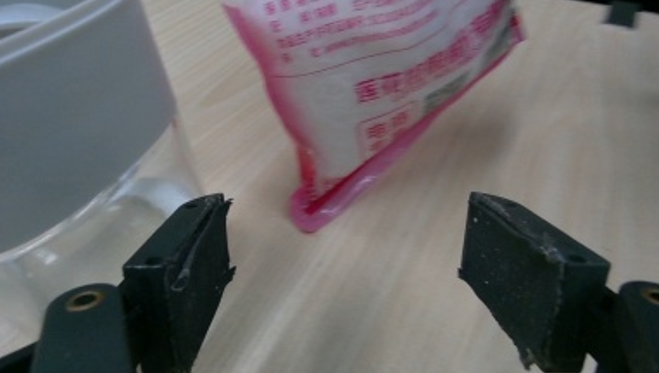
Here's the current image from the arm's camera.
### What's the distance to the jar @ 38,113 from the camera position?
The jar @ 38,113 sits about 7 cm away.

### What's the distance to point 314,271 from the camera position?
Point 314,271 sits about 15 cm away.

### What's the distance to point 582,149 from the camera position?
Point 582,149 sits about 20 cm away.

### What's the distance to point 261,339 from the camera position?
Point 261,339 sits about 13 cm away.

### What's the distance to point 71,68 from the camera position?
Point 71,68 sits about 7 cm away.

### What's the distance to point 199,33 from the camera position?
Point 199,33 sits about 29 cm away.

